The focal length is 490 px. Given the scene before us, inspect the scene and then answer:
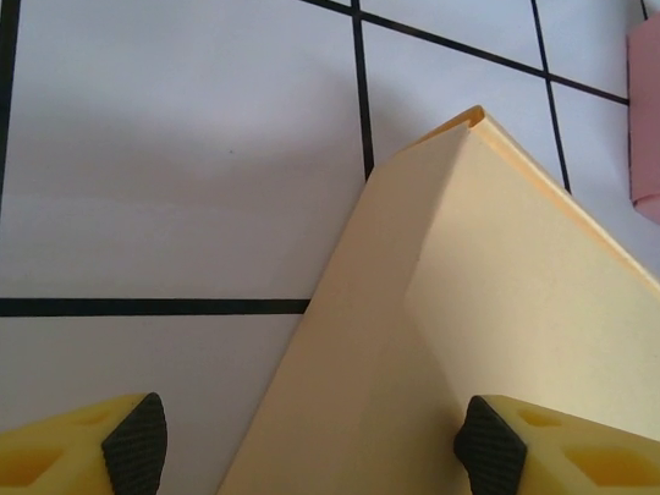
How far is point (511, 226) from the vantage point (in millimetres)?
116

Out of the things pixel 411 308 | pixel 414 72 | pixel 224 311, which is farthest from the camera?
pixel 414 72

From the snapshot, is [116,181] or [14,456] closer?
[14,456]

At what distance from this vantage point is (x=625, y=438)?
0.244ft

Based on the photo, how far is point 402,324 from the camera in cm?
9.4

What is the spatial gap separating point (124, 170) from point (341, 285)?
6.0 centimetres

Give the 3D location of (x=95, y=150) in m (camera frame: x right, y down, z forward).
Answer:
(-0.056, -0.023, 0.112)

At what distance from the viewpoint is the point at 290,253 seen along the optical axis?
0.436ft

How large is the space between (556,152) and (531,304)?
11.7 centimetres

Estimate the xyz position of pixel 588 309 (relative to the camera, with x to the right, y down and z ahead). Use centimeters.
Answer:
(6.5, 1.6, 12.5)

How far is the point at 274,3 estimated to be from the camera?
0.148 meters

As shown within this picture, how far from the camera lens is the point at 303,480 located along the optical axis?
0.291 ft

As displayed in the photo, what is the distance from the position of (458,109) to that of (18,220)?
147 millimetres

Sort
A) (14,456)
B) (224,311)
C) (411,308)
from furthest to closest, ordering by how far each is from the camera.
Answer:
(224,311) → (411,308) → (14,456)

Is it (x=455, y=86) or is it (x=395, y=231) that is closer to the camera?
(x=395, y=231)

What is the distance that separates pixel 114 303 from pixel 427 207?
0.243 feet

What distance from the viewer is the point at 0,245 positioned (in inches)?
3.88

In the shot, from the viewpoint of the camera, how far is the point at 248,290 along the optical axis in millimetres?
125

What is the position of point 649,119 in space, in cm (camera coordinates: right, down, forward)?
(14.9, -6.0, 23.0)

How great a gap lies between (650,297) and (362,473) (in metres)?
0.104

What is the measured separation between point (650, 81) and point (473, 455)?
0.743 ft

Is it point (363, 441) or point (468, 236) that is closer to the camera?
point (363, 441)

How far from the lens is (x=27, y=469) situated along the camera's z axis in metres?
0.070
